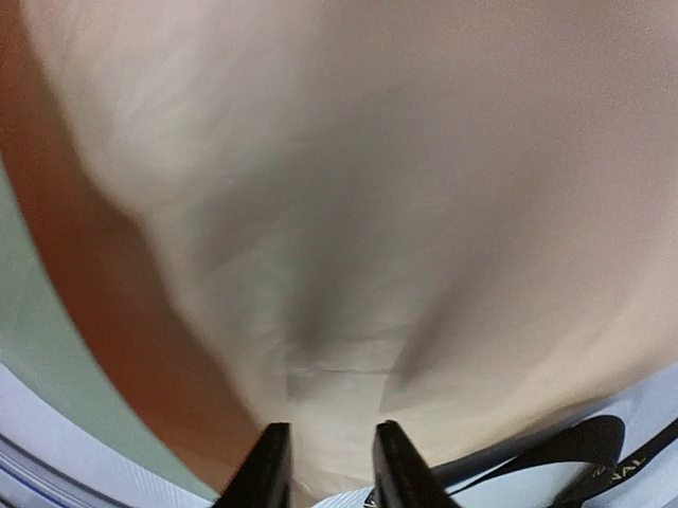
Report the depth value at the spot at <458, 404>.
around 0.109m
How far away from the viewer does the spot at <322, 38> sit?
around 0.063m
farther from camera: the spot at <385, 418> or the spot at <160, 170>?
the spot at <385, 418>
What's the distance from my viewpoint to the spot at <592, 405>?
around 0.108m
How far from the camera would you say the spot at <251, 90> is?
around 0.068m
